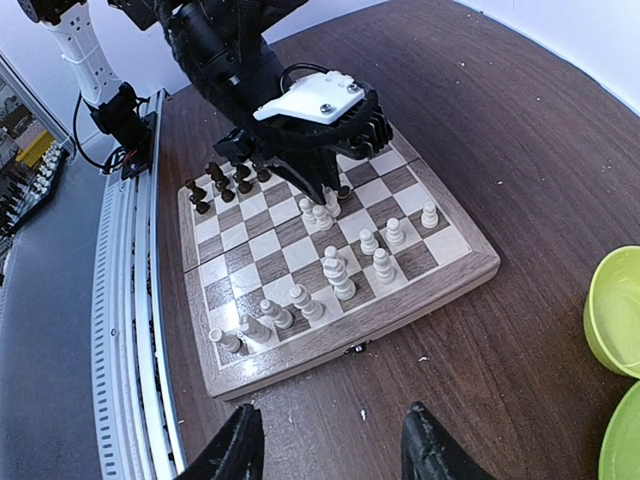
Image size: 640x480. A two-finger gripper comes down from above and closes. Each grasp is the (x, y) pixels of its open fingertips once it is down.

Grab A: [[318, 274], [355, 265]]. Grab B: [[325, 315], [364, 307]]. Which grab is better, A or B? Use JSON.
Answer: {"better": "A", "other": "misses"}

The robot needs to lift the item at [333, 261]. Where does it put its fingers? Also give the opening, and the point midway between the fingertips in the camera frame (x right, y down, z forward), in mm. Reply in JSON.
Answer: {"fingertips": [[317, 284], [361, 267]], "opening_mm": 41, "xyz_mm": [12, 34, 296]}

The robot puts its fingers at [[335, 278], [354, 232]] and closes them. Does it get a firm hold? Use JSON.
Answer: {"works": false, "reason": "misses"}

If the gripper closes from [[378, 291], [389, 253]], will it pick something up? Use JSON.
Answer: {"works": true}

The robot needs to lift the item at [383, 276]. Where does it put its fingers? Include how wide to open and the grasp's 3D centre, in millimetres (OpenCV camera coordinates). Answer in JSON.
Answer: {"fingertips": [[375, 297], [393, 248]], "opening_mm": 48, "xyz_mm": [50, 29, 282]}

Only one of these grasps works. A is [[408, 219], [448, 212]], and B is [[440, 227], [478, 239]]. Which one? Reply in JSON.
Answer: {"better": "A", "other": "misses"}

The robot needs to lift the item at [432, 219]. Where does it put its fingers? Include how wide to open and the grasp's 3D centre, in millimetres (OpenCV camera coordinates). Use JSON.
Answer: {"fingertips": [[408, 214], [452, 219]], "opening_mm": 42, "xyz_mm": [98, -19, 305]}

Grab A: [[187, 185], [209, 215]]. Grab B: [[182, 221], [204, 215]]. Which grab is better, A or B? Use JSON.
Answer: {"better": "A", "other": "misses"}

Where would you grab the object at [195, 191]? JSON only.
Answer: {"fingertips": [[185, 199], [208, 195]]}

